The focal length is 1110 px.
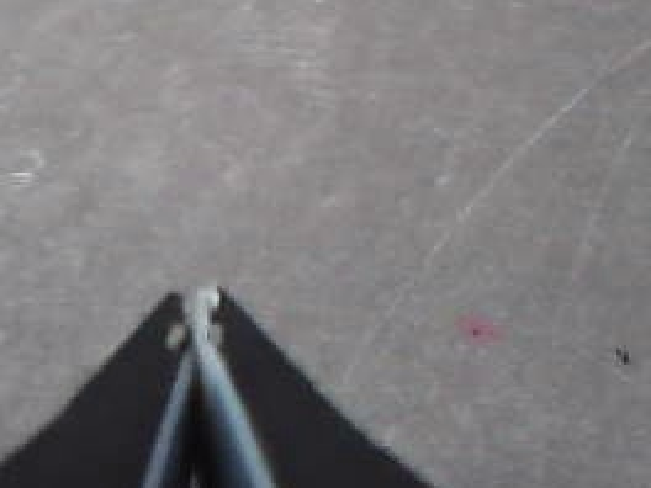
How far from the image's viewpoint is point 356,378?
29.6 cm

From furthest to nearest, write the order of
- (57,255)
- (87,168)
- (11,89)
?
(11,89) > (87,168) > (57,255)

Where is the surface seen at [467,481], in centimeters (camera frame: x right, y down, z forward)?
(3.2, 5.4, 27.3)

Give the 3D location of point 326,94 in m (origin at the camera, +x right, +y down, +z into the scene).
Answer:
(0.001, -0.054, 0.403)

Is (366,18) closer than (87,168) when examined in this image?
No

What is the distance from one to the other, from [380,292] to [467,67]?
5.07 inches

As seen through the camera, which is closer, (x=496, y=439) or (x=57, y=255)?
(x=496, y=439)

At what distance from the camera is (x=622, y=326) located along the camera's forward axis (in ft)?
1.026

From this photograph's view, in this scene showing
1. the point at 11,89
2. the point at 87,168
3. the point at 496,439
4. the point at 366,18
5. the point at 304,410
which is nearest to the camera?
the point at 304,410

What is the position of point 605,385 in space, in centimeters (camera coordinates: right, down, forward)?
(6.9, 3.5, 29.6)

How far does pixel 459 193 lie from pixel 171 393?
0.263 metres

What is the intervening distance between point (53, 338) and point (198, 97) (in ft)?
0.422

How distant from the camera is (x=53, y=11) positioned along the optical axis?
17.97 inches

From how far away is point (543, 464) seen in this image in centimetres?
27.7

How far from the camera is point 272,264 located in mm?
331

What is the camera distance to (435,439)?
0.282 meters

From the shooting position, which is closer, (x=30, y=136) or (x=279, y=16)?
(x=30, y=136)

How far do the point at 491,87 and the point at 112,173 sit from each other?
0.464ft

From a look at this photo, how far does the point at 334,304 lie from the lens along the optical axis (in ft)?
1.043

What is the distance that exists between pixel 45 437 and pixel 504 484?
194 mm

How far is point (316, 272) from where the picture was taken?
0.328 m

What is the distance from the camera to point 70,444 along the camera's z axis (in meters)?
0.091

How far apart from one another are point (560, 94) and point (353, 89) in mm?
72
